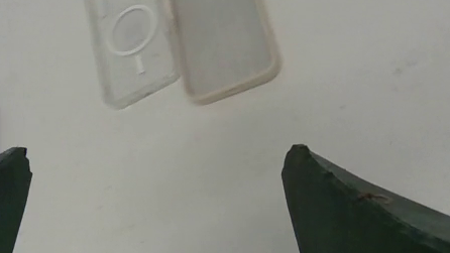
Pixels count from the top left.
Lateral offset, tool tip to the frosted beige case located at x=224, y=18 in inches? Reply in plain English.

Around 2.1 inches right.

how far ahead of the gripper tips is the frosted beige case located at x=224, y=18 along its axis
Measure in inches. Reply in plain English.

Looks like 7.9 inches.

